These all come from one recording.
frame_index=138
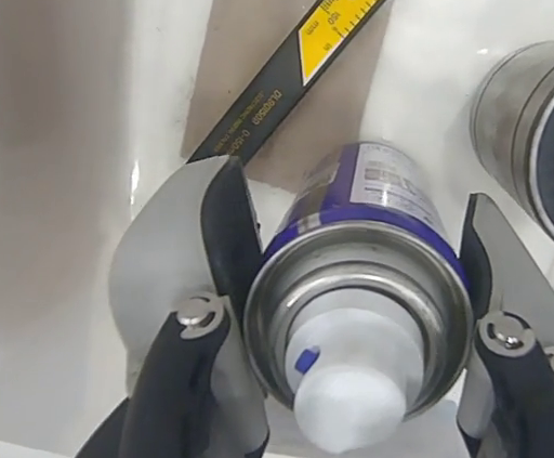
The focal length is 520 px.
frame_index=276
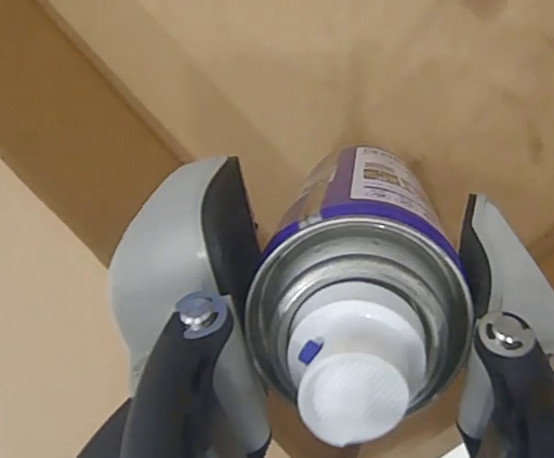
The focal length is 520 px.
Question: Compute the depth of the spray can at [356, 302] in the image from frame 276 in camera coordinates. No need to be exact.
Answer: around 0.09 metres

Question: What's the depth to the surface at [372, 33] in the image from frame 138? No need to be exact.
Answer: around 0.17 metres

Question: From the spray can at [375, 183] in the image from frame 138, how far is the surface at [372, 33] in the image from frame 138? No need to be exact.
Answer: around 0.07 metres

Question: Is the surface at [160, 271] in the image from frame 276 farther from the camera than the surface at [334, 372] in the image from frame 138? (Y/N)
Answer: Y

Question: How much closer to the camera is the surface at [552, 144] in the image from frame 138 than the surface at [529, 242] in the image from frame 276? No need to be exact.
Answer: 0.09 metres

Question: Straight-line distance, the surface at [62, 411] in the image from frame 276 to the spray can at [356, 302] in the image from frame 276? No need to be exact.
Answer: around 0.17 metres

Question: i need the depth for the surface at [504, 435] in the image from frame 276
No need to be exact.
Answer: around 0.08 metres

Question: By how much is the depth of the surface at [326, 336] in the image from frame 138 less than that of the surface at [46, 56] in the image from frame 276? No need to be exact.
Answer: 0.12 metres

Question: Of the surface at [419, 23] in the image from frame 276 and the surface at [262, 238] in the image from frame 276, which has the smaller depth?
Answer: the surface at [419, 23] in the image from frame 276

